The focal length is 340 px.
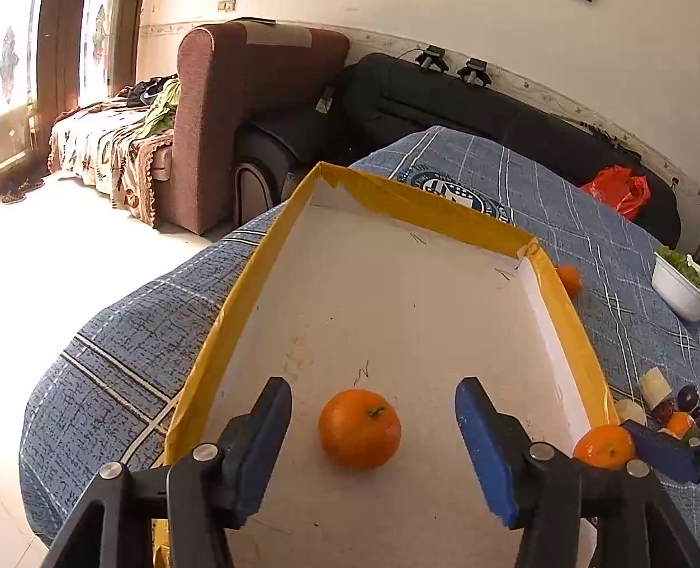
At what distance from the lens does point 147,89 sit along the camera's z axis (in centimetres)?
172.1

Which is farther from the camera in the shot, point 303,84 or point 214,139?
point 303,84

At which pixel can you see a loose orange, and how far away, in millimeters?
[359, 436], 133 millimeters

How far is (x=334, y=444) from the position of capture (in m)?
0.136

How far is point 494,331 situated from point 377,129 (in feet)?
4.641

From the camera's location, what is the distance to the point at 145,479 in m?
0.068

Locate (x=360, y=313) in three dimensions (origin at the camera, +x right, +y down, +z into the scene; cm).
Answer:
(0.7, 1.9, 22.5)

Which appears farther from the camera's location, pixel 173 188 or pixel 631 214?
pixel 173 188

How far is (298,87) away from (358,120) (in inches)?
12.80

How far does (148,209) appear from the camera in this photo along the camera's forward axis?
1.388m

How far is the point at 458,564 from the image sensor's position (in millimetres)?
114

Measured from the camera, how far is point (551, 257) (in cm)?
37.5

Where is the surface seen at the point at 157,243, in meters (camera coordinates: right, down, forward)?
(-0.869, -0.187, 1.375)

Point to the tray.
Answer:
[287, 231]

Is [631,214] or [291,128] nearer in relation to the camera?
[631,214]

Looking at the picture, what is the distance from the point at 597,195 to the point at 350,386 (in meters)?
1.258

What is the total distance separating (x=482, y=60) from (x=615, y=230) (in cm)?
134.3

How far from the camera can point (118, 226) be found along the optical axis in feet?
4.613

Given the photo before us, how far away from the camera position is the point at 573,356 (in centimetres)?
21.3
